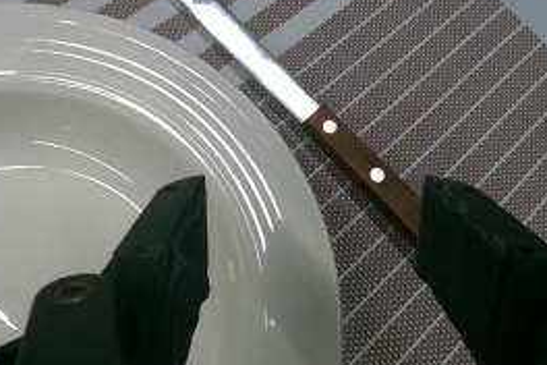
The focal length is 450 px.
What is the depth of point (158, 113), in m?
0.159
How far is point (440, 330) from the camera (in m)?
0.179
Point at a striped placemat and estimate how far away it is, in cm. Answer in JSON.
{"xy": [386, 25], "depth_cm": 21.4}
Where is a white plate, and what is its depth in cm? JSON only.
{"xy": [25, 113], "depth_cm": 16.0}
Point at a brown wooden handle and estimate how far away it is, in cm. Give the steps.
Position in the image: (388, 191)
Endpoints: (357, 185), (381, 162)
Size in pixels = sqrt((381 - 357)^2 + (185 - 162)^2) = 33 px
True size ≈ 1.3 cm
Depth = focal length * true size / size in pixels = 450 * 1.3 / 33 = 17.7 cm
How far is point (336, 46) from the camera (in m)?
0.207
